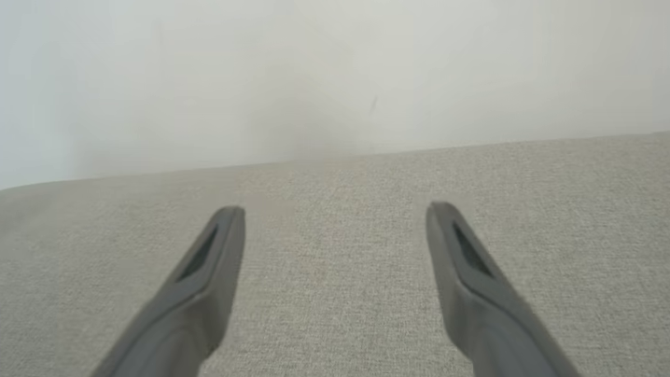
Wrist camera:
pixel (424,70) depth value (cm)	55.8
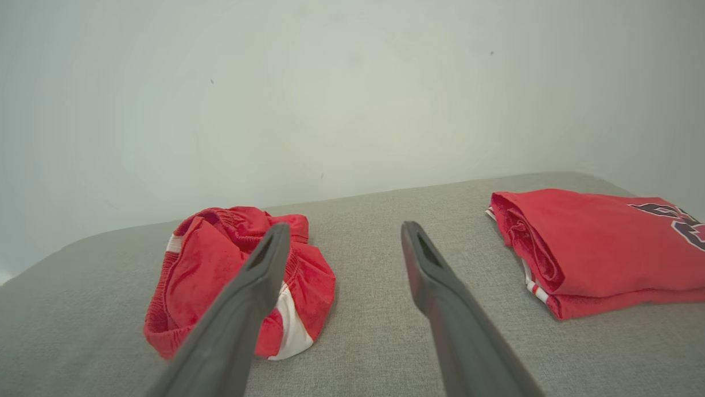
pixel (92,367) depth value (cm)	24.0
